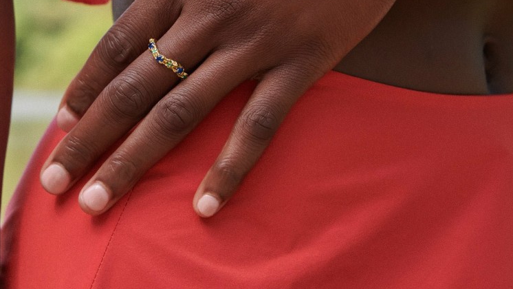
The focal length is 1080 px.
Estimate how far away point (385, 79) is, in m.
0.433
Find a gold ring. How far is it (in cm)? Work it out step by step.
Location: (166, 60)
Edge pixels: (148, 45), (186, 77)
Apparent size = sqrt((186 - 148)^2 + (77 - 45)^2) = 50 px
Actual size: about 1.9 cm
Distance from the camera = focal length * actual size / apparent size = 1080 * 1.9 / 50 = 41.0 cm
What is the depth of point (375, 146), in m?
0.418
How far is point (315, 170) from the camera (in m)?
0.410
